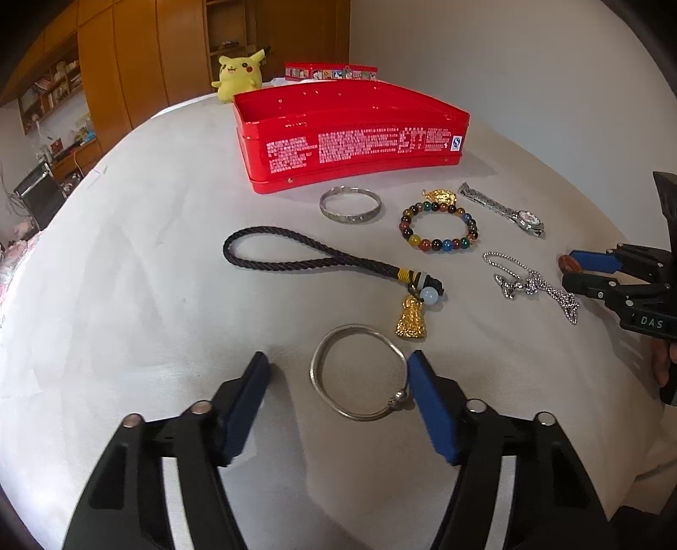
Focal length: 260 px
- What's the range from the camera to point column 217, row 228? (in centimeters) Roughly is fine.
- 18 centimeters.
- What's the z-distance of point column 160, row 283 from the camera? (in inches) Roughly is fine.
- 6 inches.
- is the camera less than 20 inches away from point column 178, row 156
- Yes.
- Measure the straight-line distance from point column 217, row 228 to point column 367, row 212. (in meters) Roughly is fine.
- 0.11 meters.
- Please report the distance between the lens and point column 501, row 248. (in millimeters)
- 174 millimeters.
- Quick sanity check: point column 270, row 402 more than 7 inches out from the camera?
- No.
